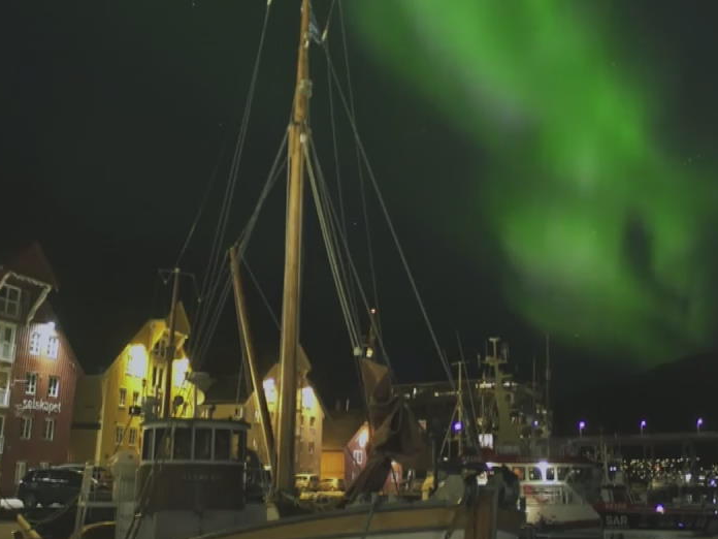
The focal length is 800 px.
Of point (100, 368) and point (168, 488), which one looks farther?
point (100, 368)

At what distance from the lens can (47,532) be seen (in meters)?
31.4

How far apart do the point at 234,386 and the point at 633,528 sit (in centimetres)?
4820

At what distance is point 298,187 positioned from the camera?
21.7 m

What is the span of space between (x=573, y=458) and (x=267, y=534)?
3075 cm

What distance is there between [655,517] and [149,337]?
152 ft

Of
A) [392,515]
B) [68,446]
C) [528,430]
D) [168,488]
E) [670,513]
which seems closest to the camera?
[392,515]

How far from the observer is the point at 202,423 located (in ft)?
64.2

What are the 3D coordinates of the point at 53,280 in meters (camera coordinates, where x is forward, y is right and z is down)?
(58.97, -21.77, 0.79)

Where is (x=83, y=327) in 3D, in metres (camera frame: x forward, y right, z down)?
(69.90, -23.35, 4.98)

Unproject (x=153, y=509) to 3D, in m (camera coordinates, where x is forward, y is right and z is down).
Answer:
(19.28, -4.83, 5.68)

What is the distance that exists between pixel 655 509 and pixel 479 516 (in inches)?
1163

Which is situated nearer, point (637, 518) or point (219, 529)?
point (219, 529)

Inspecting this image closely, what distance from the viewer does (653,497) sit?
232 feet

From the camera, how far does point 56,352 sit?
6031 cm

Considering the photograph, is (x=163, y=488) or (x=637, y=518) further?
(x=637, y=518)

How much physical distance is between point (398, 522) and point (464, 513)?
1.21 m

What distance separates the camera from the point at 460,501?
46.9 ft

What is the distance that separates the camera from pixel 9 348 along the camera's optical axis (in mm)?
56424

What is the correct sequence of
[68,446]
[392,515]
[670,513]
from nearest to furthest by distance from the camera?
[392,515]
[670,513]
[68,446]

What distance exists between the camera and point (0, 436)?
54.7 meters

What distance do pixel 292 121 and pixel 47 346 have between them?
143 feet

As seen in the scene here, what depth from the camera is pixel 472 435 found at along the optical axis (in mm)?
17319
